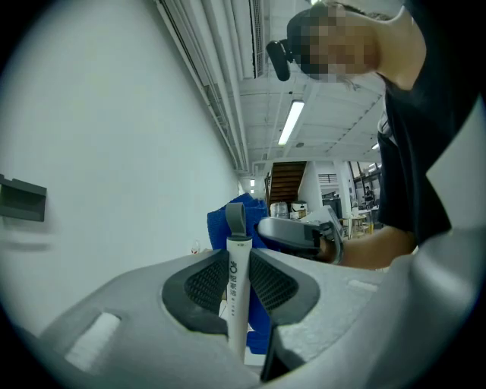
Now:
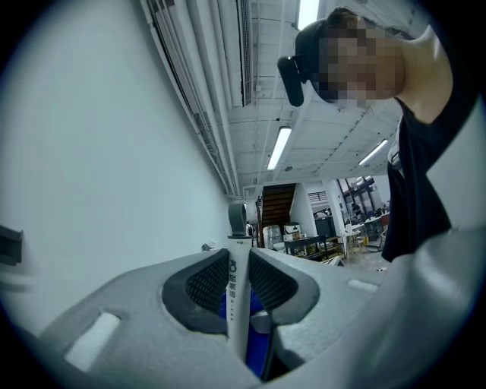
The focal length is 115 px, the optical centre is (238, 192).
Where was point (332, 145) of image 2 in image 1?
[346, 125]
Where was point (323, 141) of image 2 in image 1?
[337, 119]
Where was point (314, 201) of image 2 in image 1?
[324, 183]
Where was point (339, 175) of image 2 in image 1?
[351, 157]
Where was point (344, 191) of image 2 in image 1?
[355, 176]
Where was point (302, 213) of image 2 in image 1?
[311, 192]
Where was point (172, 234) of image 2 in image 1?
[186, 199]
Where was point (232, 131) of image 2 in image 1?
[243, 103]
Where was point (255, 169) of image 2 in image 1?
[265, 144]
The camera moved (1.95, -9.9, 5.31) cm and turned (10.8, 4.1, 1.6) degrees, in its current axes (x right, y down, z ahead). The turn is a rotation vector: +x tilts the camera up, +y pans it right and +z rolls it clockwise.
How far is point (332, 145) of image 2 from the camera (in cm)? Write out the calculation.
Same point in image 1: (346, 125)
Lens distortion: too large to triangulate
Estimated depth ~ 238.1 cm
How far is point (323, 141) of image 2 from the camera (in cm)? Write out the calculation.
Same point in image 1: (337, 119)
Lens distortion: too large to triangulate
Estimated depth ~ 227.3 cm
